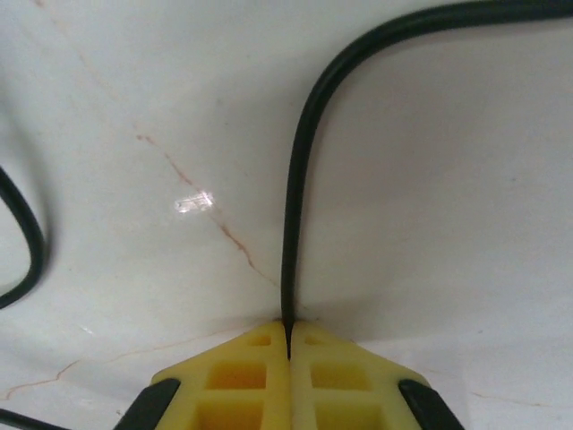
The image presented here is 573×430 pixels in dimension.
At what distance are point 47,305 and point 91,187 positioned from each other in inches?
1.80

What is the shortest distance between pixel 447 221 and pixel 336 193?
0.90 inches

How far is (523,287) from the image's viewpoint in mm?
77

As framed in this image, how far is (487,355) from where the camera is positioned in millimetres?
92

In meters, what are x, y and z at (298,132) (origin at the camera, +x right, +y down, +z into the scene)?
(0.002, -0.014, 0.061)

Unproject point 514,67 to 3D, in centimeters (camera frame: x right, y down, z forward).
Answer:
(3.4, -2.2, 5.2)

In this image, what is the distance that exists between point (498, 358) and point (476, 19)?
8.4 cm

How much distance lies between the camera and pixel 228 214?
0.07 metres

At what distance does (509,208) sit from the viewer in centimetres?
6.6

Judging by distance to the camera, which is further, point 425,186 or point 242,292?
point 242,292

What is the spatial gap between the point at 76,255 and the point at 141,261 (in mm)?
16

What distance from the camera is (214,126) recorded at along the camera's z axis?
0.06 meters

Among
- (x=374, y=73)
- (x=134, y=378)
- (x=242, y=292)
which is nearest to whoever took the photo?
(x=374, y=73)

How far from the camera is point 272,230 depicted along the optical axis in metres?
0.07

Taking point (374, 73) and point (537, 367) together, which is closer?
point (374, 73)

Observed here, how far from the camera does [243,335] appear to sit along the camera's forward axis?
0.08m

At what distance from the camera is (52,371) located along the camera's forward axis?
115 mm
